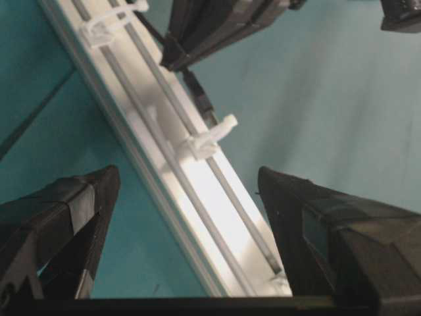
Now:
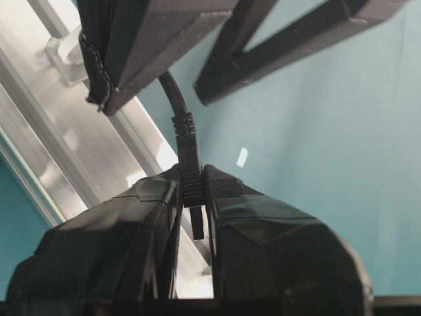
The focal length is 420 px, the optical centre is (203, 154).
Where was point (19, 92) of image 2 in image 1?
[172, 163]
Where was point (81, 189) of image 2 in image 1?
[203, 220]
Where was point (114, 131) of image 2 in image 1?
[221, 189]
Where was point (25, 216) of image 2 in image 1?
[165, 236]
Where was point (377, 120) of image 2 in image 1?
[389, 195]
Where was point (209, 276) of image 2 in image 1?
[274, 281]
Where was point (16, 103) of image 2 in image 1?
[171, 169]
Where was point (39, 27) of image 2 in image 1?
[182, 128]
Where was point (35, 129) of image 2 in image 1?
[180, 184]
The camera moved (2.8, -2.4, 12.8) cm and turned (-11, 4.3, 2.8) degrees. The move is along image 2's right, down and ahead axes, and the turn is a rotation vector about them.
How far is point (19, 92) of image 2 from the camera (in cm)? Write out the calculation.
Same point in image 1: (172, 163)
Lens distortion: small
Without the rotation = (172, 163) rotated by (11, -4.3, -2.8) degrees = (138, 84)
Parallax in x = 138 - 19 = 119 px
Pixels from centre = 138 - 203 = -65 px
Depth = (focal length · move right - pixels from centre · move ahead) / parallax = (420 · 2.8 - (-65) · 12.8) / 119 = (1176 - (-832)) / 119 = 2008 / 119 = 16.9 cm
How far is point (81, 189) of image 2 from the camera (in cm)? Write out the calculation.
Same point in image 1: (203, 220)
Lens distortion: small
Without the rotation = (203, 220) rotated by (11, -4.3, -2.8) degrees = (173, 140)
Parallax in x = 173 - 81 = 92 px
Pixels from centre = 173 - 203 = -30 px
Depth = (focal length · move right - pixels from centre · move ahead) / parallax = (420 · 2.8 - (-30) · 12.8) / 92 = (1176 - (-384)) / 92 = 1560 / 92 = 17.0 cm
